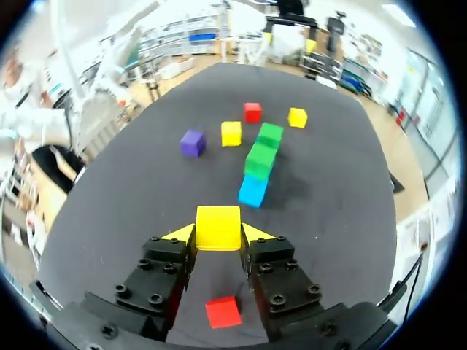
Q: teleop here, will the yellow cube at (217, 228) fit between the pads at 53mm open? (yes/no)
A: Yes
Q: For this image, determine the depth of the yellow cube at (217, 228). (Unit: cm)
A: 10.0cm
